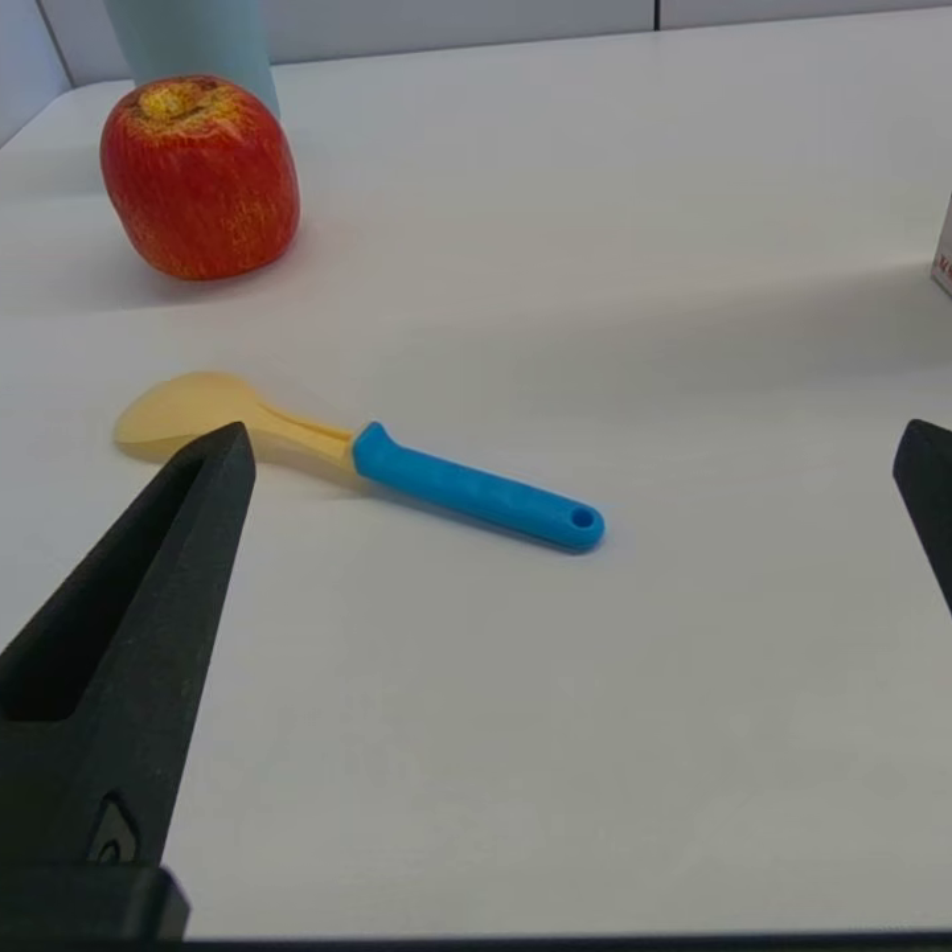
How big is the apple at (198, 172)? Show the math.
Physical size ~ 8.0 cm
Endpoints: (175, 77), (225, 277)
Size in pixels = sqrt((225 - 175)**2 + (277 - 77)**2) = 206 px
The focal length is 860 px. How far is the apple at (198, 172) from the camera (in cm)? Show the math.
Distance = focal length * physical size / size in pixels = 860 * 8.0 / 206 = 33.4 cm
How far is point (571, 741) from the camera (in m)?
0.196
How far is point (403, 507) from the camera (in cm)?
25.8
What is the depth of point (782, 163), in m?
0.410
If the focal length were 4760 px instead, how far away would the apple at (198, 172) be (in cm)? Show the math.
Distance = focal length * physical size / size in pixels = 4760 * 8.0 / 206 = 184.9 cm
